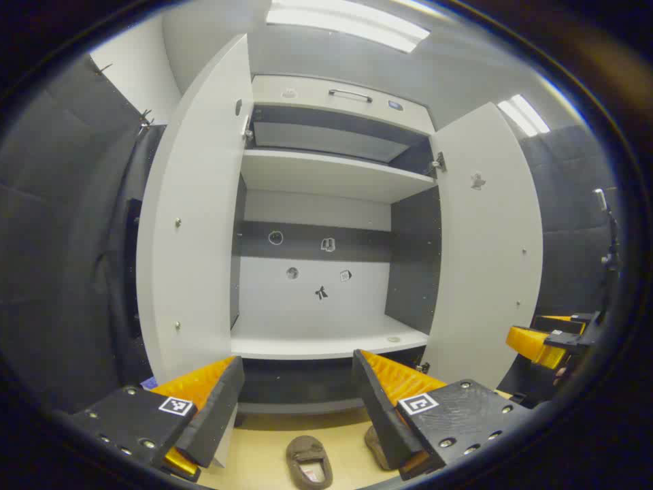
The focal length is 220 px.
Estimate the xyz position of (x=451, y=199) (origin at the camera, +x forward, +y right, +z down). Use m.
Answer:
(0.440, 0.297, -0.119)

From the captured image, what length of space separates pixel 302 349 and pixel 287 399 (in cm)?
22.1

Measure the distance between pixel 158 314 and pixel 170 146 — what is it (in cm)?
14.2

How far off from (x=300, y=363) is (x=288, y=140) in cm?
79.4

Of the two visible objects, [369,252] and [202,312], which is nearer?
[202,312]

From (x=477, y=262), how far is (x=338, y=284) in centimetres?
38.1

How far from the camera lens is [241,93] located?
0.268 m

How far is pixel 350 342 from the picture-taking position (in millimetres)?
429

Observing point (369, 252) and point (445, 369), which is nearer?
point (445, 369)

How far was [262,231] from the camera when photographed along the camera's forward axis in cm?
57.3

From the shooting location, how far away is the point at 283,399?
414 millimetres

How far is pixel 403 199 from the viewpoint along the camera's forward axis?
61.5 cm

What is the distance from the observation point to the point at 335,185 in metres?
0.548

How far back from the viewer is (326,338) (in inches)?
17.69

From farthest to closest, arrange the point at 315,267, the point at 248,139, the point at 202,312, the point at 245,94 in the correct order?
the point at 315,267 > the point at 248,139 > the point at 245,94 > the point at 202,312

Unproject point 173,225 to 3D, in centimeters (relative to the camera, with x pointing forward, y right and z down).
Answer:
(13.9, -11.9, -1.8)

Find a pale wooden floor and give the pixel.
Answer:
[264,446]

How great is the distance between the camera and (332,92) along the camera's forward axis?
433mm

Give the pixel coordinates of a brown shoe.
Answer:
[309, 461]
